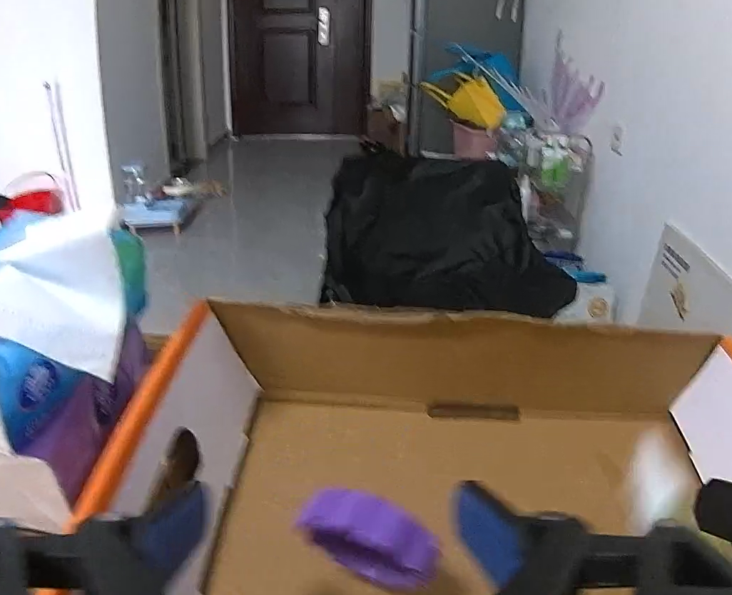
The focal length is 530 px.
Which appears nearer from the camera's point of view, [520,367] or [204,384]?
[204,384]

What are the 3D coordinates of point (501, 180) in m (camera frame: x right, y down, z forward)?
(0.345, -0.301, 1.309)

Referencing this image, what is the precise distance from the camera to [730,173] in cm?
94.6

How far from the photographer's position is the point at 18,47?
1.941 m

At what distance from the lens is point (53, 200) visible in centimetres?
229.6

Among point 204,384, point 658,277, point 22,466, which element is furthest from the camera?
point 658,277

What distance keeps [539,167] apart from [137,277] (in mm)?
1605

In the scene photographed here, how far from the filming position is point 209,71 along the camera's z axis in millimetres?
3714

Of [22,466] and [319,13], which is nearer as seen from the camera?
[22,466]

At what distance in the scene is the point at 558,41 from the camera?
1.960 metres

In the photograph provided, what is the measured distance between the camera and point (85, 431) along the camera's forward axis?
22.6 cm

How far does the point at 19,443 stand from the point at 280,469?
137 mm

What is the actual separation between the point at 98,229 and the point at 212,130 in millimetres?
4112

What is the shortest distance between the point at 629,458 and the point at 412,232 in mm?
1063

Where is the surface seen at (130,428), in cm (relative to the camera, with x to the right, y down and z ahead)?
(-9.4, 5.1, 19.3)

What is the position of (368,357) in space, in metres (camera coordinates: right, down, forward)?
(0.001, 0.034, 0.304)

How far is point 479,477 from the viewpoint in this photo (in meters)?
0.274

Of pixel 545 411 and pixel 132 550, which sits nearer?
pixel 132 550

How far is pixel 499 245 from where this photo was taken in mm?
1316

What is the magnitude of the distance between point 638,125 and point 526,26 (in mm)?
1312

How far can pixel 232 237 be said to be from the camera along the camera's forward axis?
2.475 m

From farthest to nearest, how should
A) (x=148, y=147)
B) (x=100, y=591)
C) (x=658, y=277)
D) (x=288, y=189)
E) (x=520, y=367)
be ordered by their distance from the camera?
(x=288, y=189) > (x=148, y=147) > (x=658, y=277) > (x=520, y=367) > (x=100, y=591)

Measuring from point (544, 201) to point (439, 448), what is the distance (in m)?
1.635
